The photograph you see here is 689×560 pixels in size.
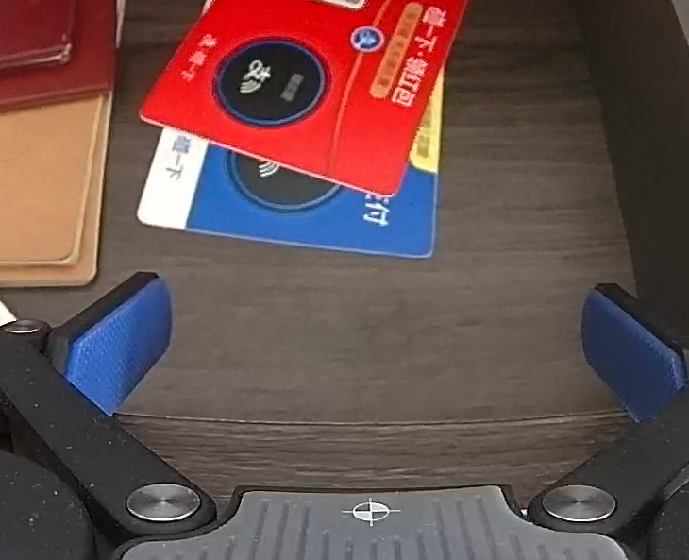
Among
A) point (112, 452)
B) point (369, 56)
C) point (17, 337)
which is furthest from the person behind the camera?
point (369, 56)

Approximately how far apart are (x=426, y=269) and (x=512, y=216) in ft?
0.136

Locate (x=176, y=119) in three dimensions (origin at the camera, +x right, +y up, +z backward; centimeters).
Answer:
(-7.2, 6.7, -29.0)

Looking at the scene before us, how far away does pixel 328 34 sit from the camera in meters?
0.309

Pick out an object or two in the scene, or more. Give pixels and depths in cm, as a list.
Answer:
- drawer [676,73]: 21.1 cm
- tan folder [25,177]: 27.3 cm
- red card [327,54]: 30.5 cm
- blue card [308,205]: 27.5 cm

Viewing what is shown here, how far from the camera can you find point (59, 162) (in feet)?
0.907

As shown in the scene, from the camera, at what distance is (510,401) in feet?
0.796

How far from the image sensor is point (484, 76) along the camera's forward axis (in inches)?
11.84

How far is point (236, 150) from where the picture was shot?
0.285 metres

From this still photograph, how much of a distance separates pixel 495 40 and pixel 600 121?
0.207 ft

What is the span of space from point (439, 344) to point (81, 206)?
14.9 cm

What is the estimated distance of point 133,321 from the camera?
0.117m

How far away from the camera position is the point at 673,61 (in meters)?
0.212

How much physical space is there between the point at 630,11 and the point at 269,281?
174 mm

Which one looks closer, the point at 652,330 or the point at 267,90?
the point at 652,330

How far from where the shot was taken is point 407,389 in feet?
0.805

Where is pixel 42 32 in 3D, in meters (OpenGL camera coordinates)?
(-0.139, 0.107, -0.286)
